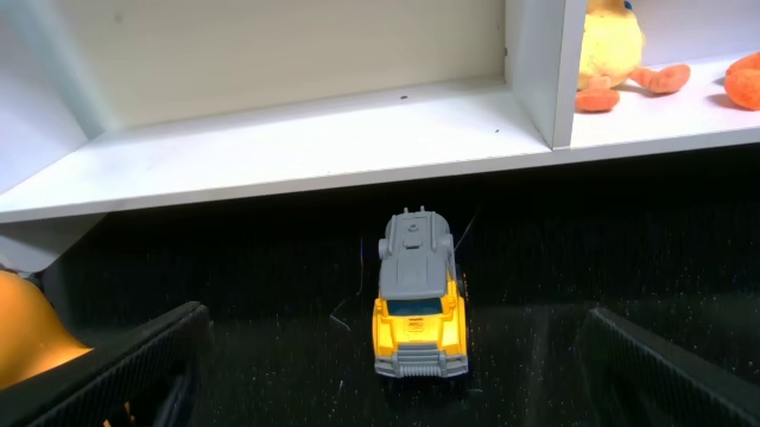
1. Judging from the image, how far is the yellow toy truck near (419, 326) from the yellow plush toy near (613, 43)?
28.8 centimetres or so.
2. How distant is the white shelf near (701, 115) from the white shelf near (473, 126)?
16.3 centimetres or so.
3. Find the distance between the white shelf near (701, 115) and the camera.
It's roughly 28.1 centimetres from the lens.
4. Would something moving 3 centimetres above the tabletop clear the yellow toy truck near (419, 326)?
No.
